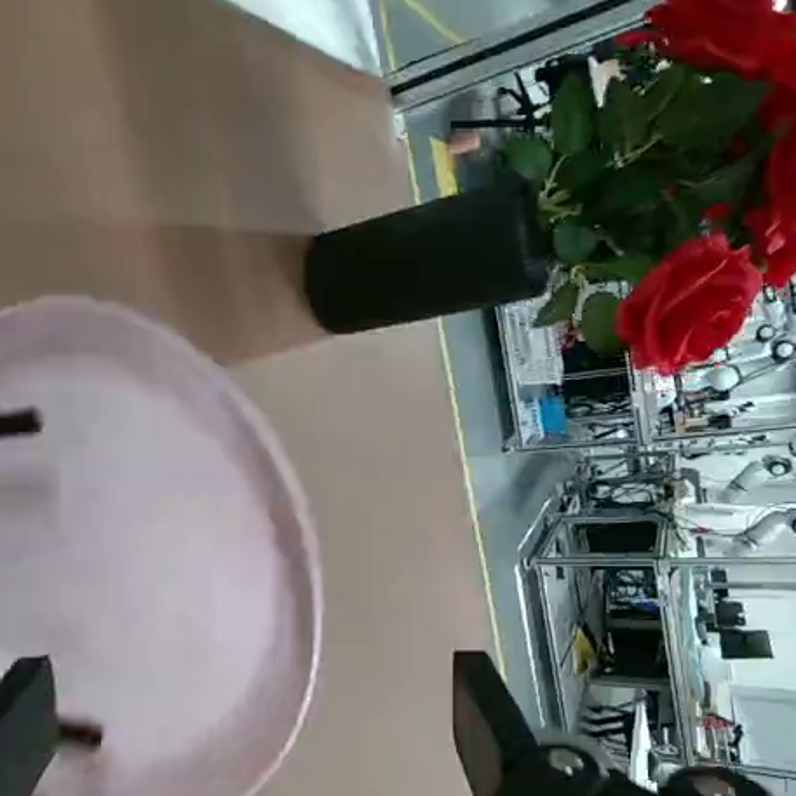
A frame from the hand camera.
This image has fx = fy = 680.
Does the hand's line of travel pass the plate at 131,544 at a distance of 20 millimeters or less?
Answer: No
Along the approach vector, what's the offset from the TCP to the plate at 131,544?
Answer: I'd say 3.5 inches.
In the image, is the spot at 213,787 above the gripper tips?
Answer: No.
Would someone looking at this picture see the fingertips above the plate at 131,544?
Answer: No.
